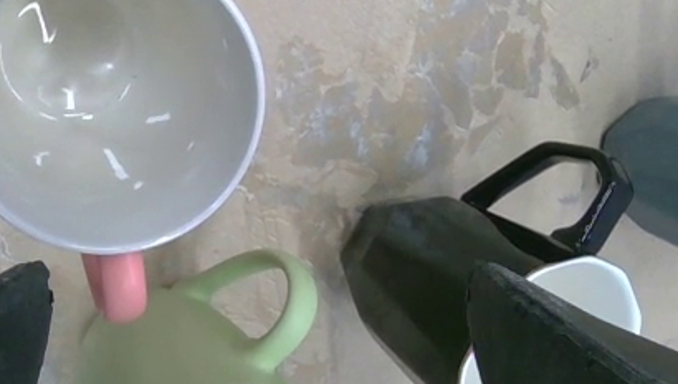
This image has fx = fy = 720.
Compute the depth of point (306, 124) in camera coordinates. 321 mm
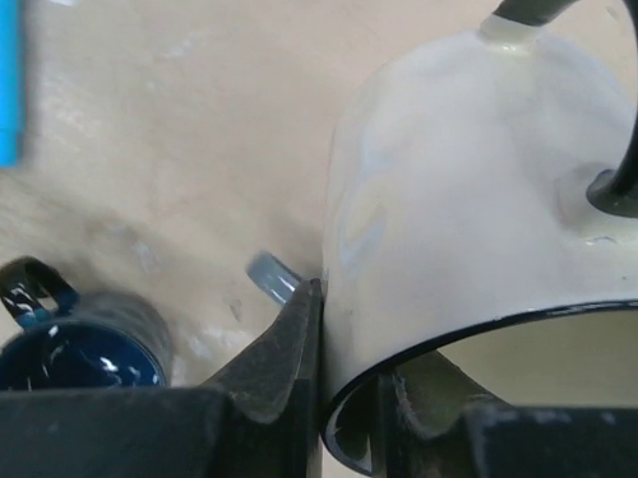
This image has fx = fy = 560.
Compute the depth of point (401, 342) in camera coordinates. 84 mm
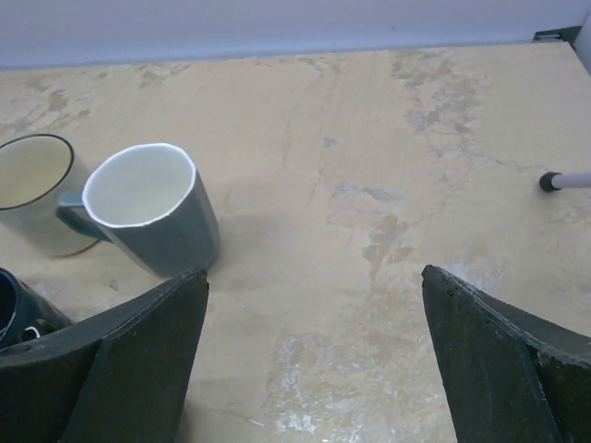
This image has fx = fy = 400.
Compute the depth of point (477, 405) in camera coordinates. 96 mm
